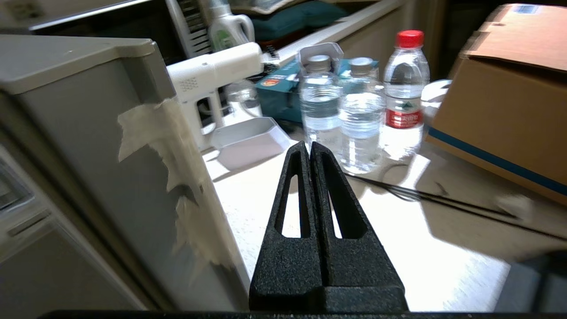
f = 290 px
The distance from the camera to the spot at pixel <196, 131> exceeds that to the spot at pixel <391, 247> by 10.4 inches.
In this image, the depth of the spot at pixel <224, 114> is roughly 27.2 inches.
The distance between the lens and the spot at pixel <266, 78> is 28.4 inches.
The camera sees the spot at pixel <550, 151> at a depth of 13.3 inches.
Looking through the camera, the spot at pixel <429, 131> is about 18.6 inches away.
